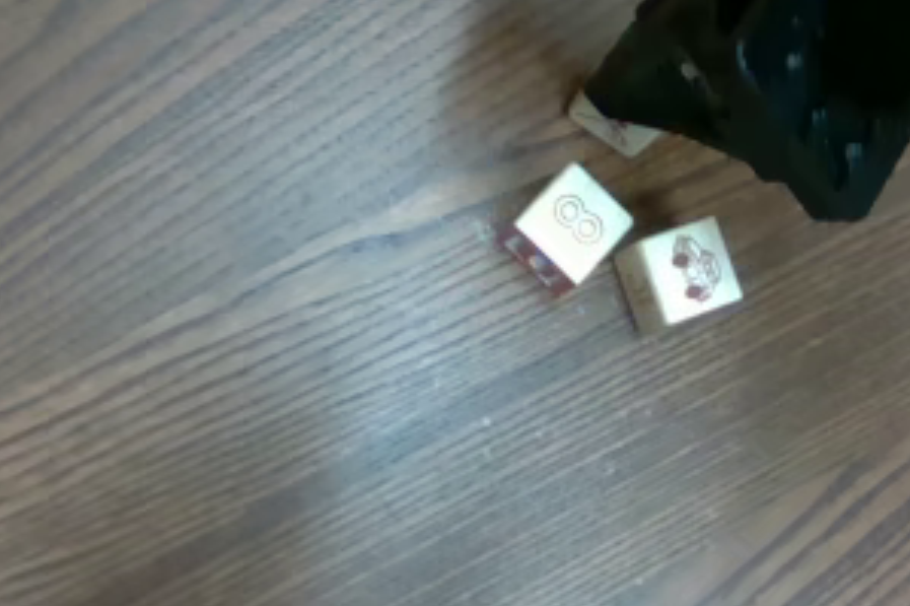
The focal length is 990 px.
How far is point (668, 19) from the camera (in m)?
0.267
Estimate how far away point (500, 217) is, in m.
0.359
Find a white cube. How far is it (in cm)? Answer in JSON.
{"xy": [677, 269], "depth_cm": 33.5}
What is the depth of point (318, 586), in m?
0.344
